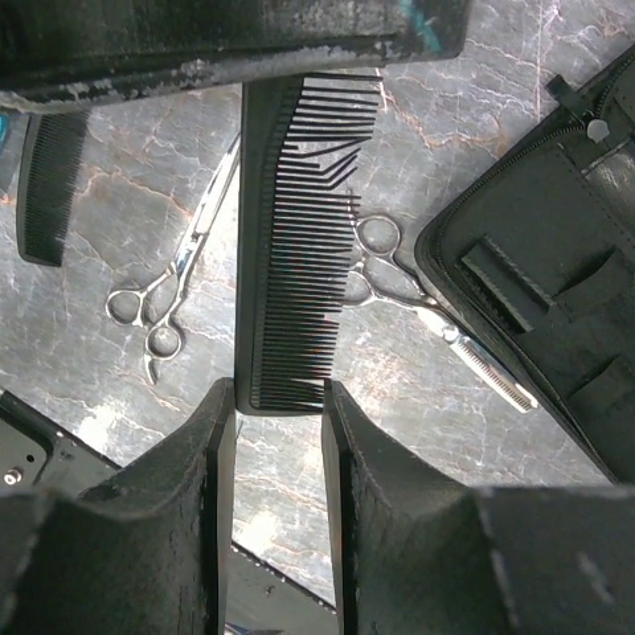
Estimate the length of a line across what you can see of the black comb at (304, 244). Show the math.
Actual size ≈ 2.7 cm
Opposite edges: (238, 242), (352, 246)
Size in the image = √((352 - 238)² + (246 - 242)²) = 114 px
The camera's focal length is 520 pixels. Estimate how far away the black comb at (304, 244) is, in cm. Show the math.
Depth = focal length × actual size / size in the image = 520 × 2.7 / 114 = 12.3 cm
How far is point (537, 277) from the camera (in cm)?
27.6
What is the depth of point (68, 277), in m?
0.332
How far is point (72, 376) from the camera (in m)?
0.352
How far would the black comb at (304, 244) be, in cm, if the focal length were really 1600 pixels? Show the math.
Depth = focal length × actual size / size in the image = 1600 × 2.7 / 114 = 37.9 cm
